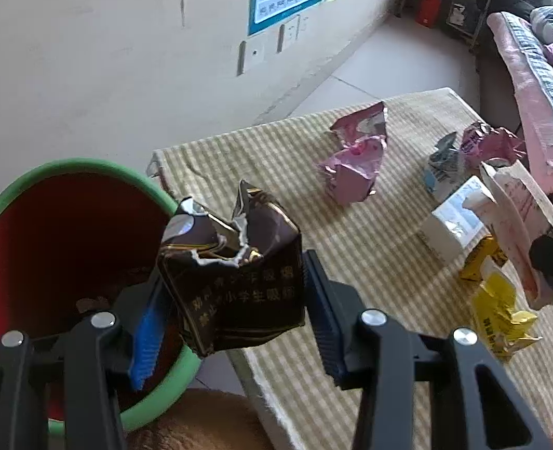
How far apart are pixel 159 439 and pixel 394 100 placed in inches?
20.55

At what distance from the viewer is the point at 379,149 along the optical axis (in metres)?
0.331

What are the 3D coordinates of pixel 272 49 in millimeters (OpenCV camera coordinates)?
(-3, -445, 730)

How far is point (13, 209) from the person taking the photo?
0.239 m

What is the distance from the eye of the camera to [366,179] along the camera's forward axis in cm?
30.8

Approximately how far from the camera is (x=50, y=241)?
308 mm

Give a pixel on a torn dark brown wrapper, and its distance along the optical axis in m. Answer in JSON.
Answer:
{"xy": [237, 267], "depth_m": 0.099}

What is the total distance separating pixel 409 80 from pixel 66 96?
4.926ft

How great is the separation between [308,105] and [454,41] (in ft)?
5.581

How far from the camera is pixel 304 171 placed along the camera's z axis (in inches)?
13.63

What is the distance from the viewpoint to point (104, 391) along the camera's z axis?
5.4 centimetres

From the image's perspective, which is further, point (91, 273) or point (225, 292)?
point (91, 273)

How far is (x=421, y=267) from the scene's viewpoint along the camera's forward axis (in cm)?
30.5

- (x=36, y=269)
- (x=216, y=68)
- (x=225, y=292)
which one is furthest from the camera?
(x=216, y=68)

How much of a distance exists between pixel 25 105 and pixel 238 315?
0.365 meters

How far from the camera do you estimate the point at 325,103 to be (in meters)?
1.141

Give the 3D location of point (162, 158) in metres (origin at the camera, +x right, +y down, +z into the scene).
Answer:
(-0.121, -0.069, 0.321)

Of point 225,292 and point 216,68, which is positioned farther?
point 216,68
